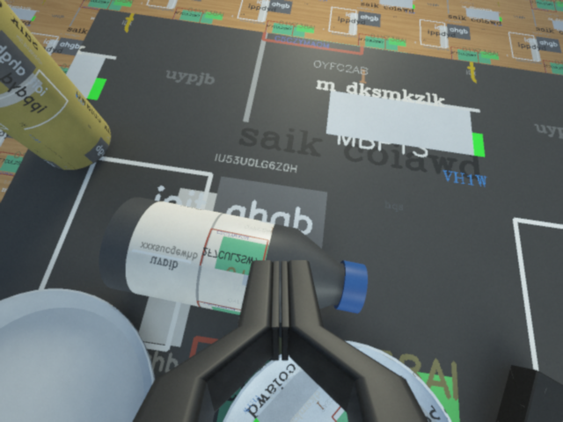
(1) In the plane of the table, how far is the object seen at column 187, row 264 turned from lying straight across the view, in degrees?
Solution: ~11 degrees.
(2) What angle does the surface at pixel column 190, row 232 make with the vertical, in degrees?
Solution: ~75 degrees.
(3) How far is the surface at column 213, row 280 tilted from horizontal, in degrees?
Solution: ~30 degrees.
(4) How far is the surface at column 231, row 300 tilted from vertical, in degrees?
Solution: ~39 degrees.
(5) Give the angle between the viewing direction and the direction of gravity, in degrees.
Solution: ~20 degrees.
